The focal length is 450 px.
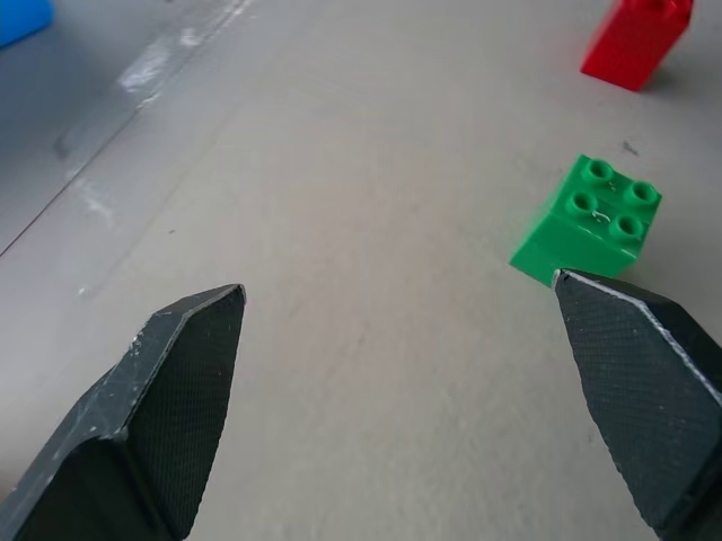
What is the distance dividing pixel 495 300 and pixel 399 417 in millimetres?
56

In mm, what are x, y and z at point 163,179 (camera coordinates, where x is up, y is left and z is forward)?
(36, 78, 175)

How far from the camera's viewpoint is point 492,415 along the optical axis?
145 mm

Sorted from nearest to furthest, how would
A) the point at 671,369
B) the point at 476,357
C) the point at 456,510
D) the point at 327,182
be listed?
the point at 671,369 → the point at 456,510 → the point at 476,357 → the point at 327,182

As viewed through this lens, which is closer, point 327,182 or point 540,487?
point 540,487

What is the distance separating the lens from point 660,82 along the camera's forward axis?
0.720 feet

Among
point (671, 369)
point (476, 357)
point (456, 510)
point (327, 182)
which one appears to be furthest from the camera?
point (327, 182)

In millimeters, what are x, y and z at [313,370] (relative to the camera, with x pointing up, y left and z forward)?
(-33, 16, 147)

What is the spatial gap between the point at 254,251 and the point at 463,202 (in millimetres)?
85

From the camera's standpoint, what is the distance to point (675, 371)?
6.4cm

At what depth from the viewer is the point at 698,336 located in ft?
0.21

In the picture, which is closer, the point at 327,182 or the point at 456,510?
the point at 456,510

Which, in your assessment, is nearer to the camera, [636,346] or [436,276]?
[636,346]

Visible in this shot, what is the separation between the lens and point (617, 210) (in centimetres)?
14.4

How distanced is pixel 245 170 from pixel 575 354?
0.14 m

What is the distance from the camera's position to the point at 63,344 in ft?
0.47

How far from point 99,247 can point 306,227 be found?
0.246ft

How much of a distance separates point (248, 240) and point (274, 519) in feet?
0.31

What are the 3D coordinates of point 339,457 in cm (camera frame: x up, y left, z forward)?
(-5.7, 0.7, 13.7)

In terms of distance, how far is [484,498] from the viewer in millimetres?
134

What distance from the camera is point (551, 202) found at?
0.508ft

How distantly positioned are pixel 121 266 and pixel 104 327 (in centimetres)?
2.3

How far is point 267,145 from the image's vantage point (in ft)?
0.61
